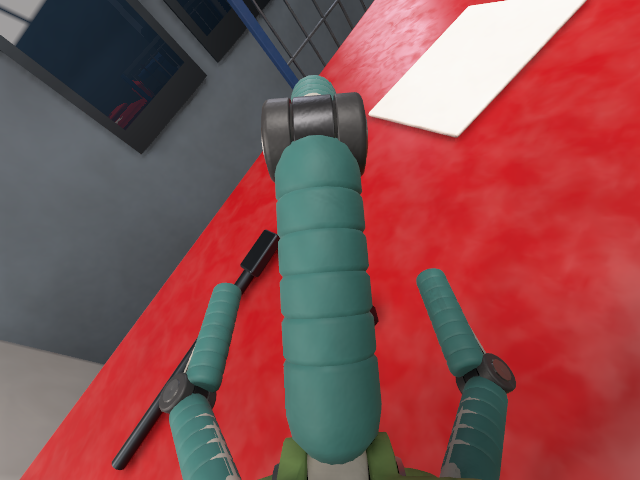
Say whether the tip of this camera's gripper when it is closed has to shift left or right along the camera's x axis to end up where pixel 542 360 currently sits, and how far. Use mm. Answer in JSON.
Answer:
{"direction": "right", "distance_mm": 180}

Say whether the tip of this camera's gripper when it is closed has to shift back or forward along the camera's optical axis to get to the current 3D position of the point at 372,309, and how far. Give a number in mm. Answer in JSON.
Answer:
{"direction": "forward", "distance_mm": 219}

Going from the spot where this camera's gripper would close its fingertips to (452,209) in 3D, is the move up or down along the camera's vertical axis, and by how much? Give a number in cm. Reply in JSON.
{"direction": "up", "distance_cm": 3.7}

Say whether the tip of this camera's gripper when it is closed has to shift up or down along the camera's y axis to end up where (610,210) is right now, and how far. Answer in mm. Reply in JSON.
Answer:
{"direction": "up", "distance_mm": 26}

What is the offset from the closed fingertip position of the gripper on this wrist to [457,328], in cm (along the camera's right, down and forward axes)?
(5.2, 3.6, -1.3)

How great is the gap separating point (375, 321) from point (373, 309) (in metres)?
0.014

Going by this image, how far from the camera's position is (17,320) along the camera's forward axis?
6.046 feet

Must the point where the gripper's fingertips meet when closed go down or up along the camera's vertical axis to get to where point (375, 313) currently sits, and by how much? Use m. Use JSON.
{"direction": "down", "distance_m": 0.086}

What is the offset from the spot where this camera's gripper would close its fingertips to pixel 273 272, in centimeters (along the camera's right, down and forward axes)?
(-7.9, 5.5, 37.1)

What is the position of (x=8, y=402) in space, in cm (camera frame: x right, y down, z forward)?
(-118.5, 61.8, 115.9)

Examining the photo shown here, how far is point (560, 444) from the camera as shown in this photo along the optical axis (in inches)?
8.63

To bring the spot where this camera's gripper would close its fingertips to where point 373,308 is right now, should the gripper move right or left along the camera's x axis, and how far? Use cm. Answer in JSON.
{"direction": "right", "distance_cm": 6.0}

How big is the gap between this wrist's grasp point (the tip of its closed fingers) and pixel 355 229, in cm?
8.9

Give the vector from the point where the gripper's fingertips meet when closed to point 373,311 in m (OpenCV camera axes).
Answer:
(0.060, 0.083, 0.218)

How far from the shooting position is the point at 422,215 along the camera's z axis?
1.290 ft

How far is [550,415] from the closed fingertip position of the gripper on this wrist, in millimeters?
238

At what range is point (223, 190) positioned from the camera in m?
2.463

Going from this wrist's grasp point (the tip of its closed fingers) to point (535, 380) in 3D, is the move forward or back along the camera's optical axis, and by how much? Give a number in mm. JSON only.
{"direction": "forward", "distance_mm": 113}
